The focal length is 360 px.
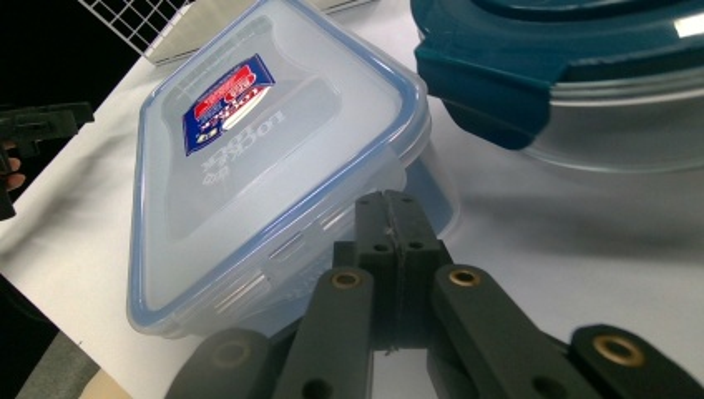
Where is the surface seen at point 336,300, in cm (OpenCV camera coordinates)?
(-0.3, 1.8, 6.5)

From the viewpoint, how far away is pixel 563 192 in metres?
0.14

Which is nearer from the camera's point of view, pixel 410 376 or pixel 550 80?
pixel 550 80

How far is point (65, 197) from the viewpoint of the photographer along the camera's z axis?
16.43 inches

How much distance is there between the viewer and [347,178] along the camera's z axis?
112mm

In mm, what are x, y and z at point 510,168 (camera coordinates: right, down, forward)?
(69, -13, 156)

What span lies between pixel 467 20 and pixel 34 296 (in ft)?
1.32

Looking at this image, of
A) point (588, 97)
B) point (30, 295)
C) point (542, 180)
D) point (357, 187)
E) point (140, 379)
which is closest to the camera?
point (588, 97)

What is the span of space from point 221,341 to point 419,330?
44mm

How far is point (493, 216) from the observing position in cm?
14.9

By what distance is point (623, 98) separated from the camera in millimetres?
85

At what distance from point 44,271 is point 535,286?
0.41 m

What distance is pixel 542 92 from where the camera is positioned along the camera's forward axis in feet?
0.29

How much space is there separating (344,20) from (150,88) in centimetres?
31.5

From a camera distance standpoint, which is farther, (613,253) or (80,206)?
(80,206)

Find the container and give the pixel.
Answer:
(249, 157)

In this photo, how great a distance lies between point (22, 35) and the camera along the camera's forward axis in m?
1.03

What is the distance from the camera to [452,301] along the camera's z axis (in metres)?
0.06
